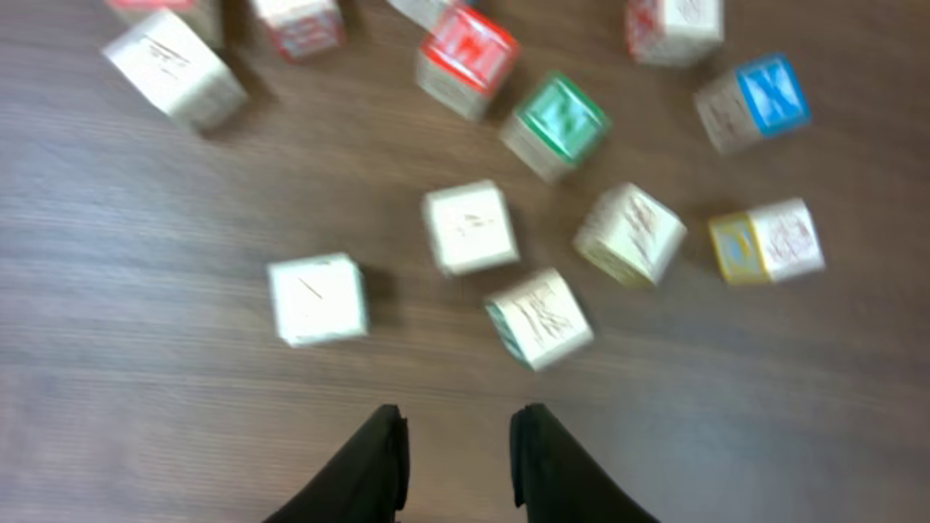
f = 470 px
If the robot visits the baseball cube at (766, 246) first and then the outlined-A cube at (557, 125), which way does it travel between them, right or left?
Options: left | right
left
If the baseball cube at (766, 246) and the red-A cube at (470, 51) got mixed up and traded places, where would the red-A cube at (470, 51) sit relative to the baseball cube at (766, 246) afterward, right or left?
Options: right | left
right
